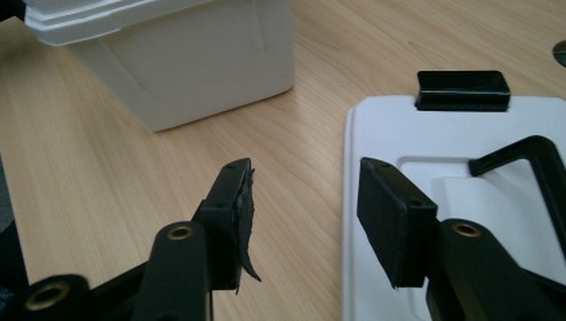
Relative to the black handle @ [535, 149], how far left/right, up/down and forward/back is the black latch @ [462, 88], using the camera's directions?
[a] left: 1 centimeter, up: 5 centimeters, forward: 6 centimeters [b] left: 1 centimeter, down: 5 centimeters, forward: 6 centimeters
a
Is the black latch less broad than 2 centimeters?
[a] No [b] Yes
a
